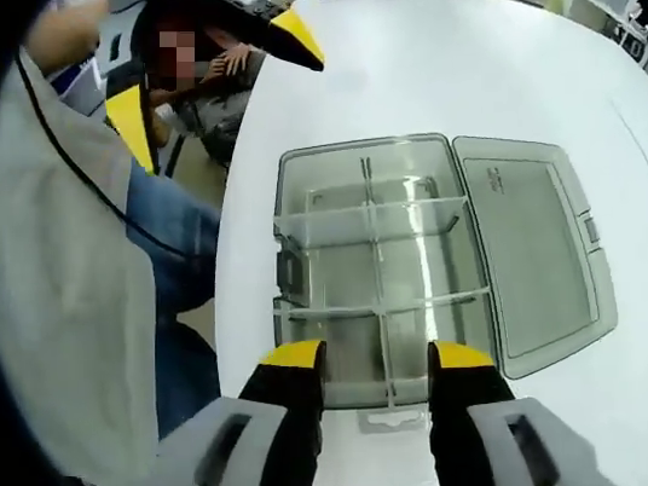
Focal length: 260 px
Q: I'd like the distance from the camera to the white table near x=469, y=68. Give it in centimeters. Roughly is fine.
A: 23cm, roughly.
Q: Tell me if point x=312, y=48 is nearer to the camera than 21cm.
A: Yep.
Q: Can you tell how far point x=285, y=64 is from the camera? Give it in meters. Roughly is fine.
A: Depth: 0.30m.
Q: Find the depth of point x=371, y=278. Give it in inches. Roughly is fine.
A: About 7in.
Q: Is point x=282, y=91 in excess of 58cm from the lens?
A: Nope.
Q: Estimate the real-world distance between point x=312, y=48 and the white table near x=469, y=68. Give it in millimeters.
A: Roughly 238mm in a straight line.
